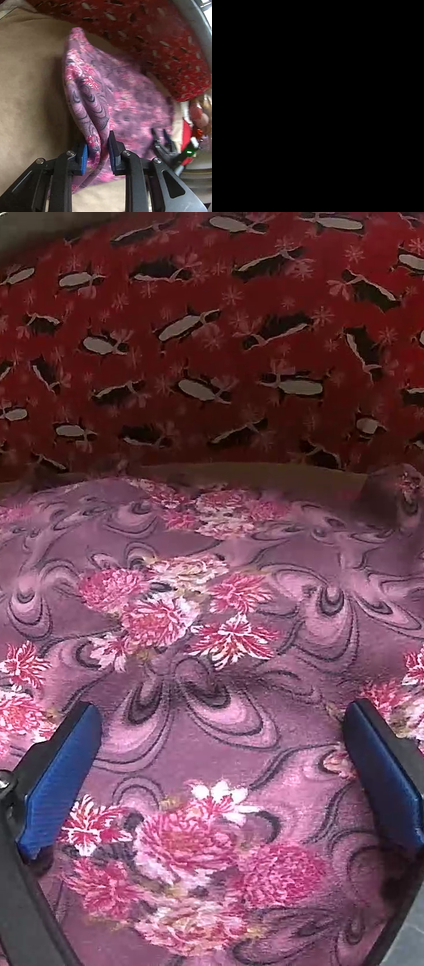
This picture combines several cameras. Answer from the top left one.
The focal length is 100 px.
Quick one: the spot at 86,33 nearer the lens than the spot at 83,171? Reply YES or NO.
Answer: NO
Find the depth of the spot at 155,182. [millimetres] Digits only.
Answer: 47
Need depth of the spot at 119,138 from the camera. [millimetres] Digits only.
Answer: 190
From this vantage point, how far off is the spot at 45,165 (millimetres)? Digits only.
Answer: 57
